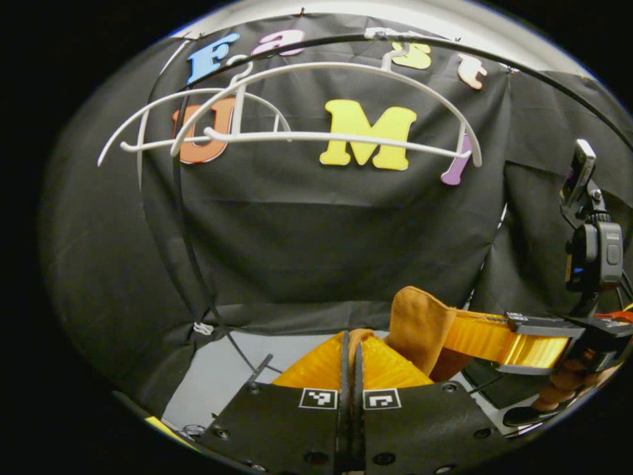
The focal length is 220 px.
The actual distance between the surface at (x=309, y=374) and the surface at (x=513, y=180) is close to 107 cm.
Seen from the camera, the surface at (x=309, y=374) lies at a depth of 9 cm.
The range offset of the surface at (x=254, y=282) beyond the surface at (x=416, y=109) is 39 cm.
